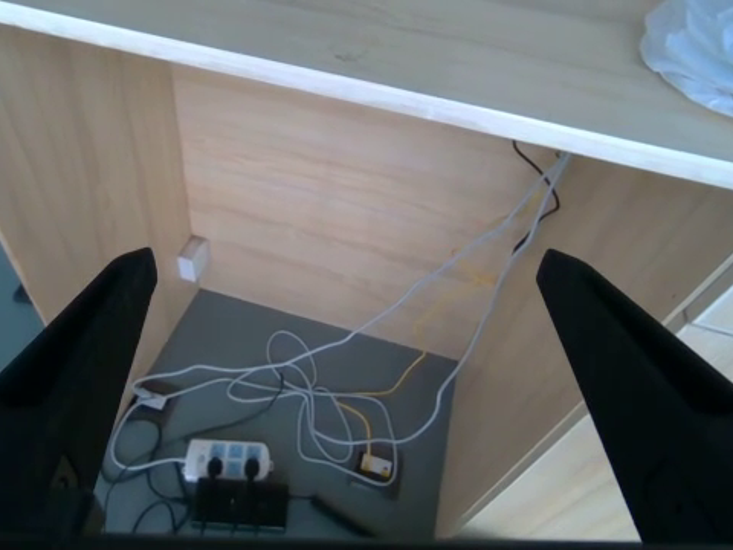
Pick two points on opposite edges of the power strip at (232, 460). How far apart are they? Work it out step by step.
True span ~ 17.5 cm
Opposite edges: (185, 460), (271, 460)
Apparent span = 271 - 185 = 86 px
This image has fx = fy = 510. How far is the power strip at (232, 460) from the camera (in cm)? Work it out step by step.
Depth = focal length * true span / apparent span = 510 * 17.5 / 86 = 103.8 cm
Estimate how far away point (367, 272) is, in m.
1.124
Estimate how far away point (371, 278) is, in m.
1.133
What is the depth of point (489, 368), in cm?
95.6
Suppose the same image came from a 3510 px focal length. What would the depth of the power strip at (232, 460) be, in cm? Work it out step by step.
Depth = focal length * true span / apparent span = 3510 * 17.5 / 86 = 714.2 cm
